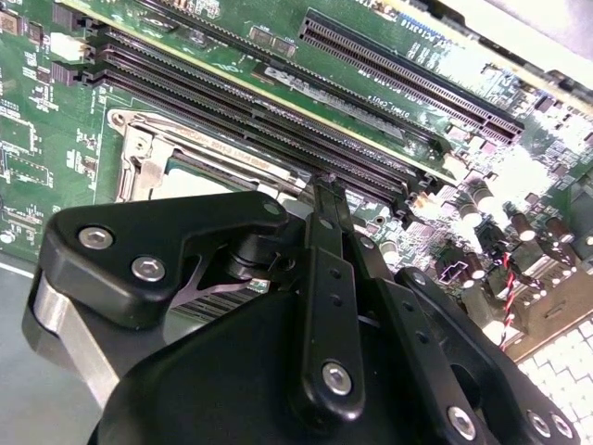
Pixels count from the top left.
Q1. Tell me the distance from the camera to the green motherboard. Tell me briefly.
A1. The green motherboard is at a depth of 145 mm.

